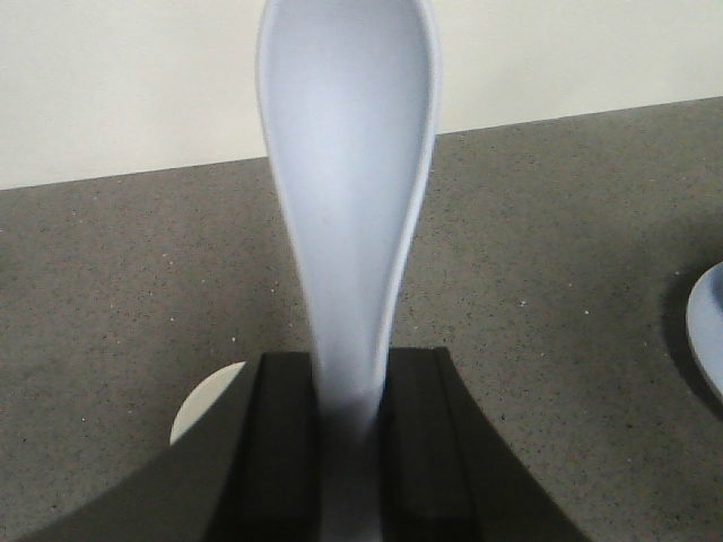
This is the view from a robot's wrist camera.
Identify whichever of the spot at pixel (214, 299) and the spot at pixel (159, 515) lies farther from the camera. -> spot at pixel (214, 299)
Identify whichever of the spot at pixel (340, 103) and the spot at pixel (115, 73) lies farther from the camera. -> spot at pixel (115, 73)
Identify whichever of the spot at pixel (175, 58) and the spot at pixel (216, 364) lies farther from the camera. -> spot at pixel (175, 58)
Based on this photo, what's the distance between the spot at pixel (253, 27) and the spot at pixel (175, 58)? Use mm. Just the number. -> 89
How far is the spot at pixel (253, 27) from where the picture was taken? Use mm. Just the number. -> 553
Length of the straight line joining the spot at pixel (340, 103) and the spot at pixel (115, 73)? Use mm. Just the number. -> 547
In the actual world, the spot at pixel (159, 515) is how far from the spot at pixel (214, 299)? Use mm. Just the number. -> 489
